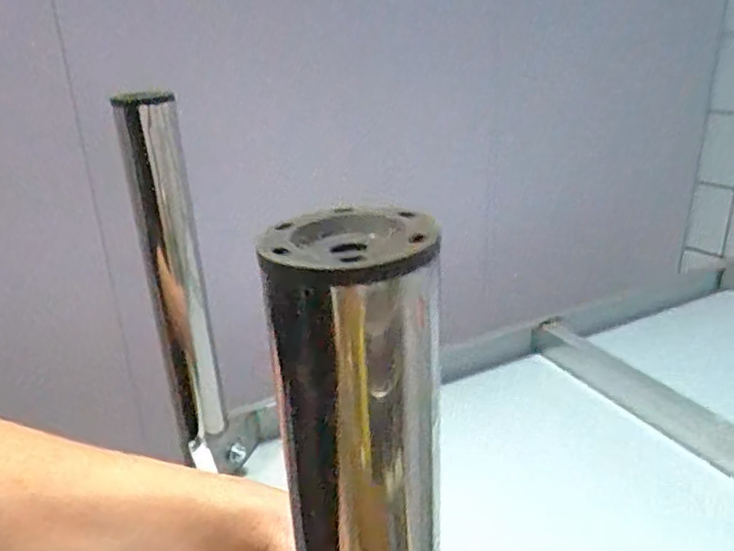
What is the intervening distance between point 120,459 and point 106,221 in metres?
0.18

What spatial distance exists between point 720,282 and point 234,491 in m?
0.63

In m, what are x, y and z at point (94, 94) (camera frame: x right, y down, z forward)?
(-0.169, -0.112, 0.384)

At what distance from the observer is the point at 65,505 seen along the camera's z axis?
11.50 inches

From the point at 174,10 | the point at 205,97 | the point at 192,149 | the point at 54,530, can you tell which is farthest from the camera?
the point at 192,149

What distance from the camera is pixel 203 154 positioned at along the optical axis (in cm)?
41.7

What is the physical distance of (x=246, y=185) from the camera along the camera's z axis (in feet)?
1.37

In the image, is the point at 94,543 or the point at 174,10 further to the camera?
the point at 174,10

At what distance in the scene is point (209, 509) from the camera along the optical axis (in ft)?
0.99

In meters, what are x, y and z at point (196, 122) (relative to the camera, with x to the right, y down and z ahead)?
(-0.109, -0.097, 0.397)

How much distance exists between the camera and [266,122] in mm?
361

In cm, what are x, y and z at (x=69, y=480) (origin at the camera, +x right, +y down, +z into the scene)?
(-14.3, 9.9, 30.0)

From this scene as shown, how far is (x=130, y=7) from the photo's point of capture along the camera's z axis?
14.00 inches

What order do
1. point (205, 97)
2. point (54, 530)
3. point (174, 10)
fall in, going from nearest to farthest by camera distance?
1. point (54, 530)
2. point (174, 10)
3. point (205, 97)

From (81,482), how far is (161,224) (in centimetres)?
17.9

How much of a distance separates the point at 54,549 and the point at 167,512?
52mm

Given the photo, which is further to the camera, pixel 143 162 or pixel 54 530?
pixel 143 162

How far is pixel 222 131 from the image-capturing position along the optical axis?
0.39 meters

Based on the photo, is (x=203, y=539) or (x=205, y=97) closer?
(x=203, y=539)

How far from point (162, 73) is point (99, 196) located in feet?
0.32

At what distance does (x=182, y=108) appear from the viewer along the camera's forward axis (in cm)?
38.9

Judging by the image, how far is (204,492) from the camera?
0.31m

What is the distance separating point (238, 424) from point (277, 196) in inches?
7.36
